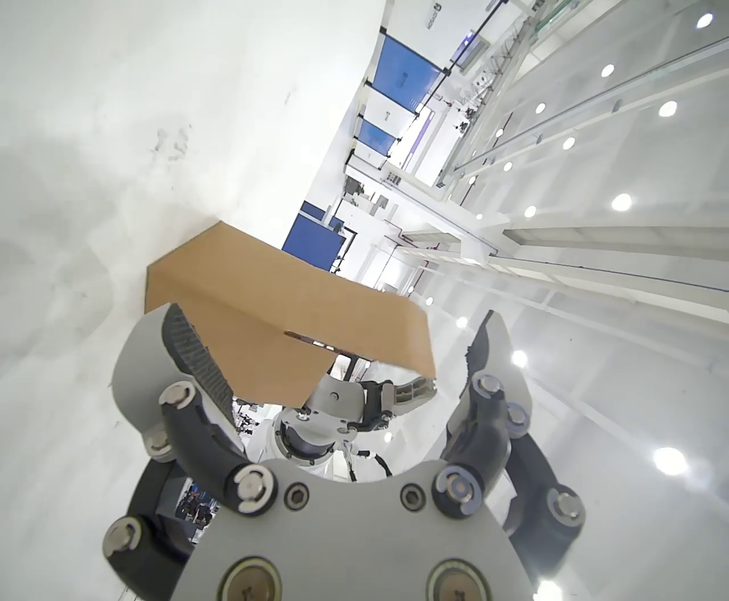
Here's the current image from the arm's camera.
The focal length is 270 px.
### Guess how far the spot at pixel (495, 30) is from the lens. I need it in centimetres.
481.3 centimetres

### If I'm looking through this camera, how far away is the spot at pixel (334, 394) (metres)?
0.242 metres

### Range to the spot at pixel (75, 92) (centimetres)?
6.4 centimetres

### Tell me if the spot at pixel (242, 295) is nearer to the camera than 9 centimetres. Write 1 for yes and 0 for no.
0

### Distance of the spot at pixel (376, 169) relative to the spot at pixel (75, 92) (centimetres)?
695.7 centimetres

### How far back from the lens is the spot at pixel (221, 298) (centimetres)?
14.9 centimetres

